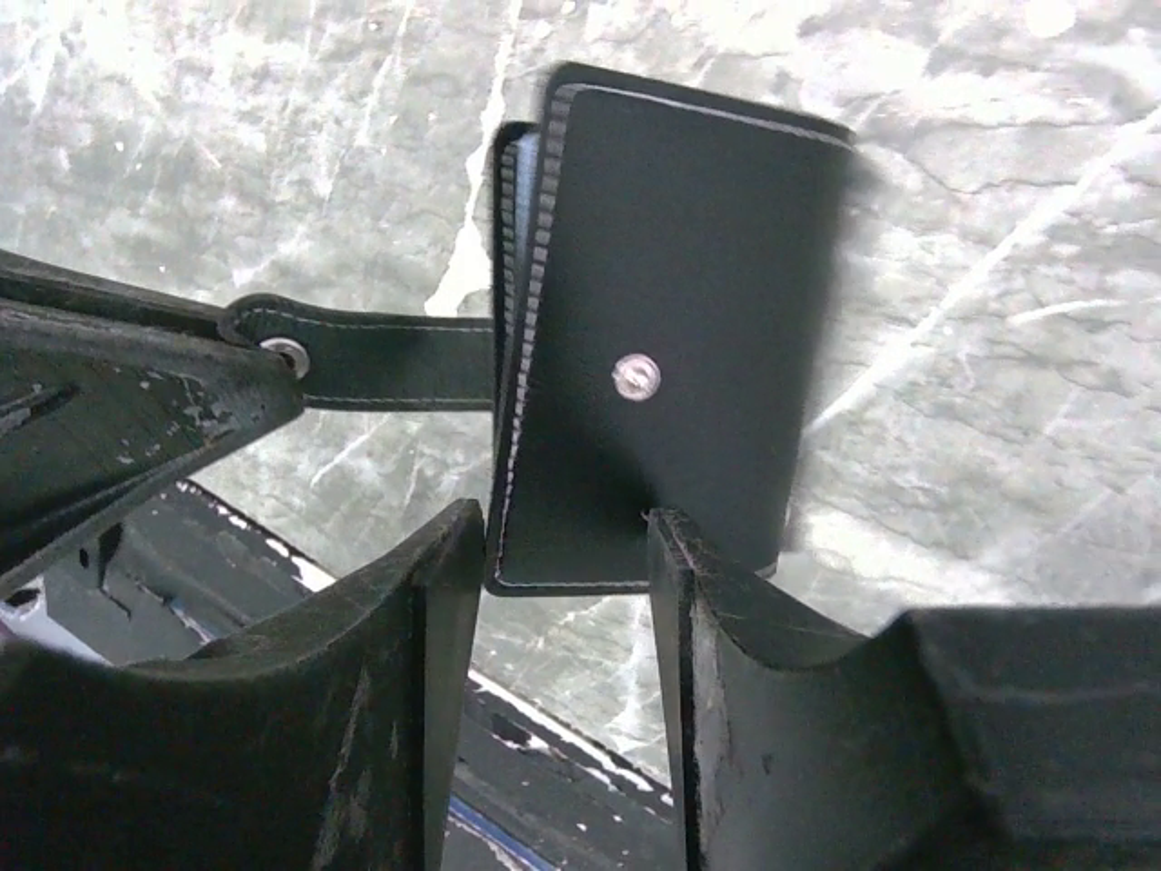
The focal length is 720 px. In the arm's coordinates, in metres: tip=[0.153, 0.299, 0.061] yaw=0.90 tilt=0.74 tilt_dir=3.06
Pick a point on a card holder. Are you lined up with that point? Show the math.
Card holder: pixel (672, 309)
Spot straight below the gripper: (579, 510)
Offset right in the image: about 0.015 m
Offset up in the image: about 0.041 m
Image right, in the arm's axes = (cos(yaw), sin(yaw)) = (cos(0.90), sin(0.90)) = (0.622, 0.783)
Image up, in the arm's axes = (-sin(yaw), cos(yaw)) = (-0.783, 0.622)
Move = offset right * image right + offset up * image up = 0.015 * (0.622, 0.783) + 0.041 * (-0.783, 0.622) = (-0.023, 0.037) m
Target = tip + move = (0.153, 0.299) + (-0.023, 0.037) = (0.130, 0.336) m
Length of the move = sqrt((-0.023)^2 + 0.037^2) = 0.044 m
Lined up (within 0.02 m)? 0.044 >= 0.02, so no
